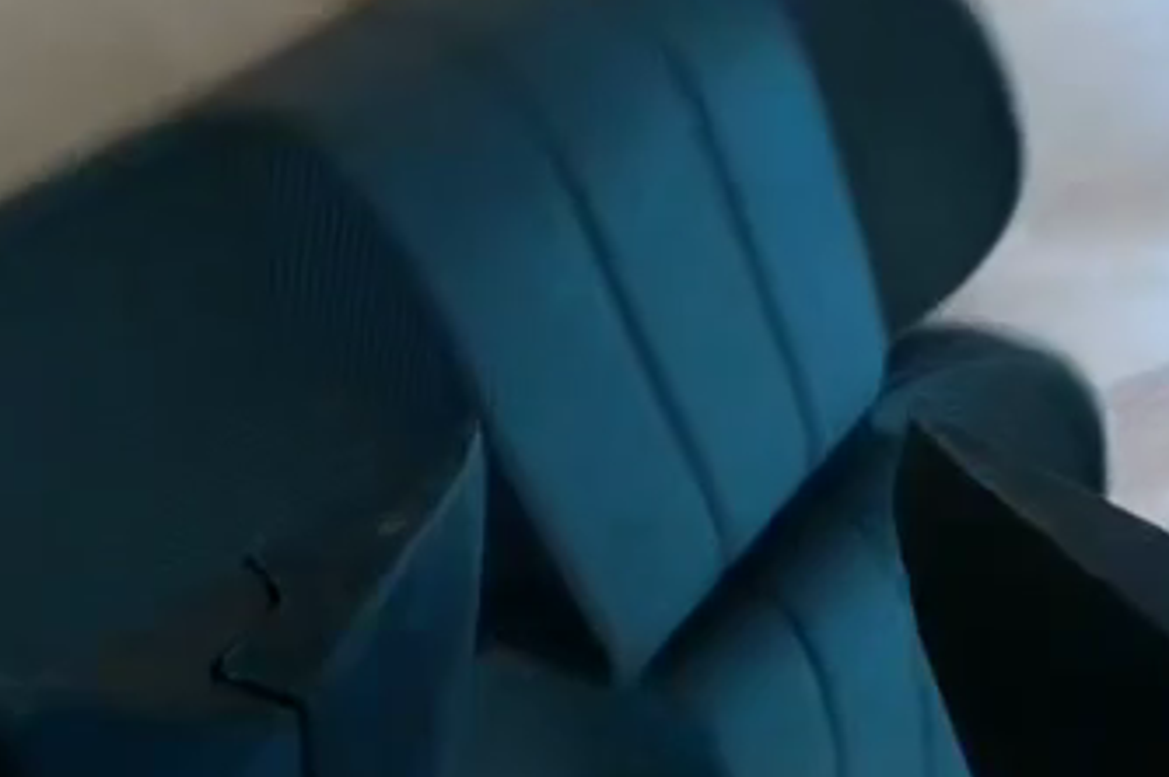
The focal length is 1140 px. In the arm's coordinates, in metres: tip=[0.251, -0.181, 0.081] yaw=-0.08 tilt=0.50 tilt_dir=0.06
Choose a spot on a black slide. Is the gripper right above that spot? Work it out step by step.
Black slide: at (582, 288)
Spot straight below the gripper: (526, 367)
Offset right in the picture ≈ 0.009 m
Offset up in the picture ≈ 0.008 m
Picture right, in the arm's axes = (cos(yaw), sin(yaw)) = (cos(-0.08), sin(-0.08)) = (0.997, -0.080)
Picture up, in the arm's axes = (-sin(yaw), cos(yaw)) = (0.080, 0.997)
Move = offset right * picture right + offset up * picture up = 0.009 * (0.997, -0.080) + 0.008 * (0.080, 0.997) = (0.010, 0.007) m
Goal = tip + move = (0.251, -0.181) + (0.010, 0.007) = (0.261, -0.174) m
Length of the move = sqrt(0.010^2 + 0.007^2) = 0.012 m
Lined up (within 0.02 m)? 0.012 < 0.02, so yes
